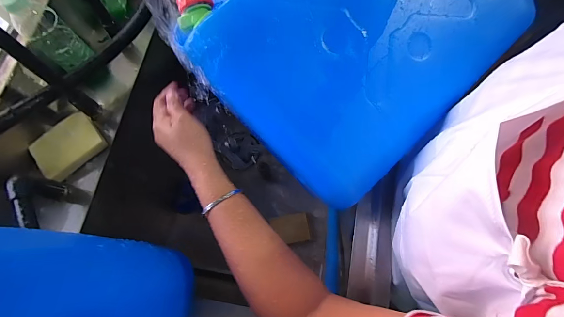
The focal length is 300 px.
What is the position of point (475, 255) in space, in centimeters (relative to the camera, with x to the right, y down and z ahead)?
(12.8, 6.4, 19.8)

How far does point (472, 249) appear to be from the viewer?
199 mm

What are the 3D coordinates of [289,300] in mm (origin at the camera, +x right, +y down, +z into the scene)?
(7, 143, 300)

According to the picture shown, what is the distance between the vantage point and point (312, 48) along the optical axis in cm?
32.7

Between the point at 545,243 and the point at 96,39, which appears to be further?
the point at 96,39

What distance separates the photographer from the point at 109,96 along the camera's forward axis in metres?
0.569

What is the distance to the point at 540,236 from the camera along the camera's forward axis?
172 millimetres

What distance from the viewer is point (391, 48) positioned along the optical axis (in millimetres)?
340

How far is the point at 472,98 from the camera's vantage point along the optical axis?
1.036 feet

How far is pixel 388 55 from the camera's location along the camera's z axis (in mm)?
339

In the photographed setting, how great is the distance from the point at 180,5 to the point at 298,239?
24.13 inches

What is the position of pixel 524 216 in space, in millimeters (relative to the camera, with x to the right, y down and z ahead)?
(152, 36, 186)

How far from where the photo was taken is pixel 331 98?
332mm

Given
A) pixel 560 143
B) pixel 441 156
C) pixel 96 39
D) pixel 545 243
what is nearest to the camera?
pixel 545 243

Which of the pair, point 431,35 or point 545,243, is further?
point 431,35

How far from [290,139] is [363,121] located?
85mm

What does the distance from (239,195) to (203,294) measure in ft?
1.535

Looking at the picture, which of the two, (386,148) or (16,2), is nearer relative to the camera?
(386,148)

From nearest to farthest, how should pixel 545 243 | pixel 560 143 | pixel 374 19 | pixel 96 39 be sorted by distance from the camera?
pixel 545 243
pixel 560 143
pixel 374 19
pixel 96 39

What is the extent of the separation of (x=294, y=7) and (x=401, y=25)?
124mm

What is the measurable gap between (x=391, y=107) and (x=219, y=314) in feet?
1.357

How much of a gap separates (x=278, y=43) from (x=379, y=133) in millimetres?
152

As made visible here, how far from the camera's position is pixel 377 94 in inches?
13.41
